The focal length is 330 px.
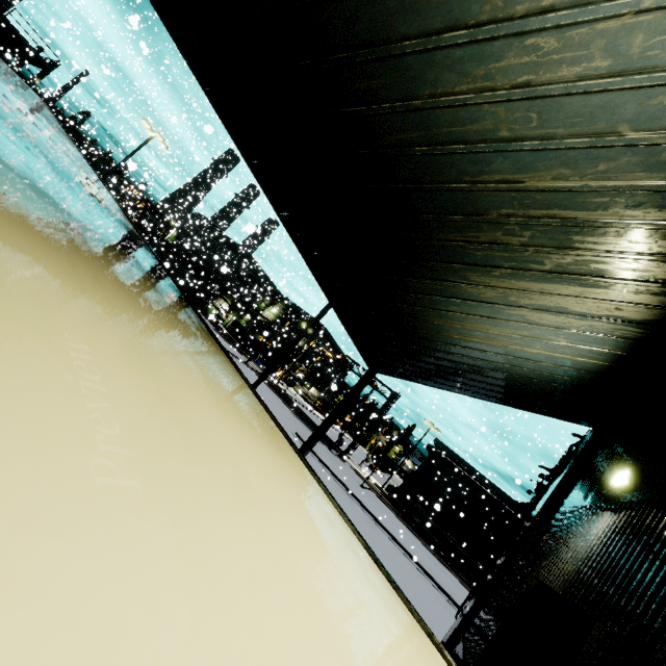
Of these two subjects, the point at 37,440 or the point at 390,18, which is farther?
the point at 390,18

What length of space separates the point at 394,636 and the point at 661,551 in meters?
3.27

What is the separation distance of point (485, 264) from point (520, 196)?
1267 millimetres

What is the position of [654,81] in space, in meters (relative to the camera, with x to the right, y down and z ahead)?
(2.37, -1.85, 2.46)

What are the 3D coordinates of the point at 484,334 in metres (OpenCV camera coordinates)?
(2.97, 0.03, 6.54)

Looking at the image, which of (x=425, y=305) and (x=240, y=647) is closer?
(x=240, y=647)

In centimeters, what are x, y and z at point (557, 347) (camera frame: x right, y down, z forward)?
(404, 25, 600)

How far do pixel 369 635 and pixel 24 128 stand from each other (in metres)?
5.29

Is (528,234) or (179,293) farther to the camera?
(528,234)

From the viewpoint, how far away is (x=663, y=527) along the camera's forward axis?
3281 millimetres

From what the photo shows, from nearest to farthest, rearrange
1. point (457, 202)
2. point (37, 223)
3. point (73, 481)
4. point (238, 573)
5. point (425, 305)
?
point (73, 481)
point (238, 573)
point (37, 223)
point (457, 202)
point (425, 305)

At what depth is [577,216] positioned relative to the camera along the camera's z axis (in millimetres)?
3629

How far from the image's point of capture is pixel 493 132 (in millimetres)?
3174

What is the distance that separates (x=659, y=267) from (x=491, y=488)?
5332cm

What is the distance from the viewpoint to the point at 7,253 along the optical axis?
1219 millimetres

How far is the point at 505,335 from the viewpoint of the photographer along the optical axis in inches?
248

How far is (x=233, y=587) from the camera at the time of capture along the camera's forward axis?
857 mm

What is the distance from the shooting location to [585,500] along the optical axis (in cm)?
608

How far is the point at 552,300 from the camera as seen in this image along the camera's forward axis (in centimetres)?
495

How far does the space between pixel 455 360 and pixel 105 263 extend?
24.7 feet

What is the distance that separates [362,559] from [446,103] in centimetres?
372

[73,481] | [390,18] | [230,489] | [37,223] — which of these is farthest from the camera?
[390,18]

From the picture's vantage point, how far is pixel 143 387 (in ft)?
4.21
